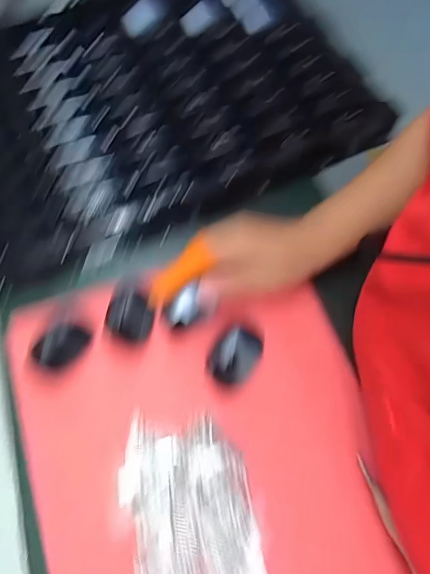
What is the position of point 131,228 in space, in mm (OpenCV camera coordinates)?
(-81, -60, 416)

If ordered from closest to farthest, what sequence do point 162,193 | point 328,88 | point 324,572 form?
point 324,572, point 162,193, point 328,88

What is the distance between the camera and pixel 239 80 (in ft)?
1.503

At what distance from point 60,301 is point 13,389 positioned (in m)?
0.077

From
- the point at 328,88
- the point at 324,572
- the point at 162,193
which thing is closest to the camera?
the point at 324,572

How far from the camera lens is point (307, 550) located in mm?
340

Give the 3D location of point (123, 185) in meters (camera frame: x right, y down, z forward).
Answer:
(-0.090, -0.102, 0.410)

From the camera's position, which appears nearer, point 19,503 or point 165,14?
point 19,503

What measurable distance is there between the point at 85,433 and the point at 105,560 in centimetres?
8.4

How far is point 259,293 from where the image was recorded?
0.362 m

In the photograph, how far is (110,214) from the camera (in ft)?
1.342

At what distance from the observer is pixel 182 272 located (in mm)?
347

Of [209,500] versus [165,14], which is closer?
[209,500]

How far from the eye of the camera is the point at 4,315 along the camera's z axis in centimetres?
39.4

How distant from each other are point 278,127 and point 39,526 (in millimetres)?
409

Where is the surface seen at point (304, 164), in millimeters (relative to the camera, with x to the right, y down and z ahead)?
(99, -136, 441)

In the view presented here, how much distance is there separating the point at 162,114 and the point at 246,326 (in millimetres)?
247

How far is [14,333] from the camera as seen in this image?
15.05 inches

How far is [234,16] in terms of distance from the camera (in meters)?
0.501

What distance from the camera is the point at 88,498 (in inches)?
13.83

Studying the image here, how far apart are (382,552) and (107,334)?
263 millimetres

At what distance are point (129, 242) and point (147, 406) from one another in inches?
6.01

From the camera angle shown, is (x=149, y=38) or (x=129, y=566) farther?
(x=149, y=38)
